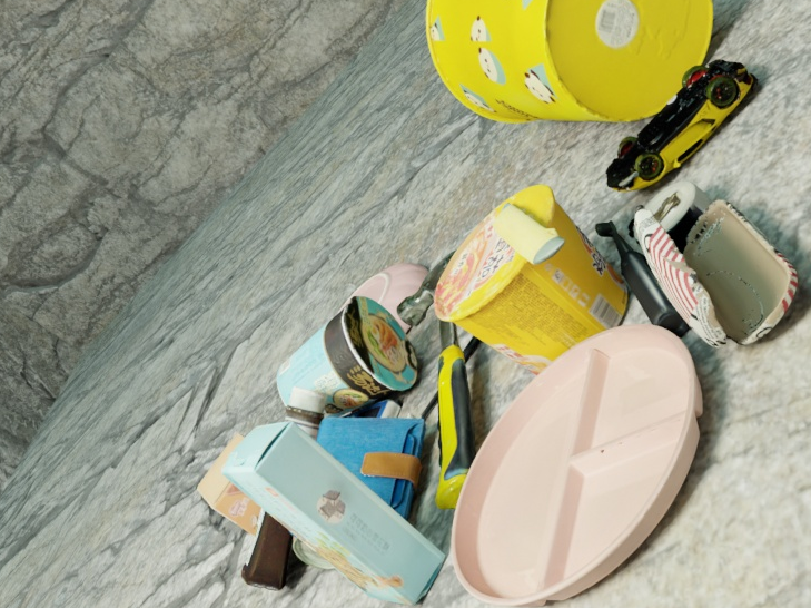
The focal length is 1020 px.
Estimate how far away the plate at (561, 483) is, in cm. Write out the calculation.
Endpoints: (682, 340), (475, 597)
Real span ≈ 23.3 cm
Apparent span = √((682 − 475)² + (597 − 340)²) = 330 px
Depth = focal length × real span / apparent span = 1020 × 23.3 / 330 = 72.0 cm
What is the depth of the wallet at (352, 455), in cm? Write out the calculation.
Endpoints: (316, 440), (424, 440)
Real span ≈ 9.7 cm
Apparent span = 424 − 316 = 108 px
Depth = focal length × real span / apparent span = 1020 × 9.7 / 108 = 91.6 cm
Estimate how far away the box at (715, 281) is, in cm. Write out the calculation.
Endpoints: (642, 209), (764, 336)
Real span ≈ 12.2 cm
Apparent span = √((764 − 642)² + (336 − 209)²) = 176 px
Depth = focal length × real span / apparent span = 1020 × 12.2 / 176 = 70.7 cm
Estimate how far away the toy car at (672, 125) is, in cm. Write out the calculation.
Endpoints: (739, 63), (617, 191)
Real span ≈ 15.7 cm
Apparent span = √((739 − 617)² + (191 − 63)²) = 177 px
Depth = focal length × real span / apparent span = 1020 × 15.7 / 177 = 90.5 cm
